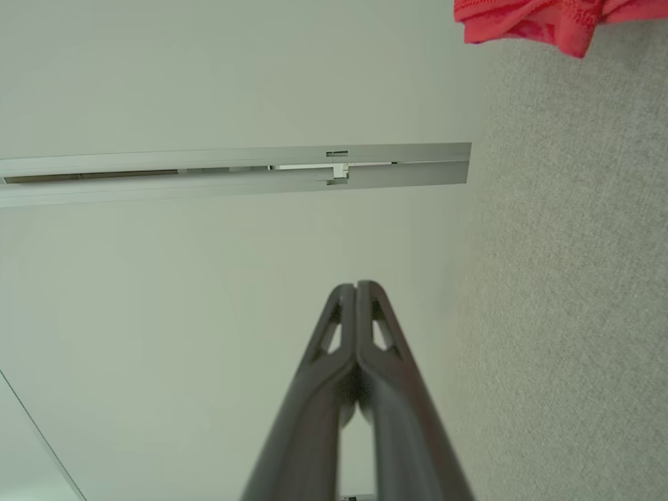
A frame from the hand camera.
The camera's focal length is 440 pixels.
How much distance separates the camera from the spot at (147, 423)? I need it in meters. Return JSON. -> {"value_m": 1.063}
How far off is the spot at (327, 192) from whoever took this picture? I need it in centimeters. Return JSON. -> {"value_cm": 76.5}
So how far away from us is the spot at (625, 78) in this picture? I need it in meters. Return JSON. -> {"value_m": 0.181}
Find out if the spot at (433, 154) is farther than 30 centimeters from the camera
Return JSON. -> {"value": true}
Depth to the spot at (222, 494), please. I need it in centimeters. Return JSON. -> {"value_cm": 124.4}
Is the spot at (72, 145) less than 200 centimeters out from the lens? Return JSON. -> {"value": true}
